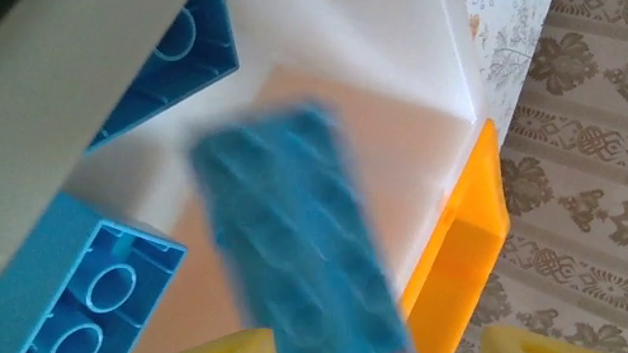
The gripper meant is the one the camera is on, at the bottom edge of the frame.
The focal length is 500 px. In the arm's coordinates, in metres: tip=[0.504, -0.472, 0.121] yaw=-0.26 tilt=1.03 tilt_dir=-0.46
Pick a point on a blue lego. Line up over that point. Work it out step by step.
Blue lego: at (293, 239)
Where the gripper would land: (287, 300)
Offset right in the picture ≈ 0.011 m
Offset up in the picture ≈ 0.007 m
Picture right, in the arm's axes = (cos(yaw), sin(yaw)) = (cos(-0.26), sin(-0.26)) = (0.966, -0.257)
Picture up, in the arm's axes = (-sin(yaw), cos(yaw)) = (0.257, 0.966)
Move = offset right * picture right + offset up * picture up = 0.011 * (0.966, -0.257) + 0.007 * (0.257, 0.966) = (0.012, 0.004) m
Target = tip + move = (0.504, -0.472) + (0.012, 0.004) = (0.516, -0.468) m
Distance to move = sqrt(0.012^2 + 0.004^2) = 0.013 m
Already lined up (within 0.02 m)? 0.013 < 0.02, so yes
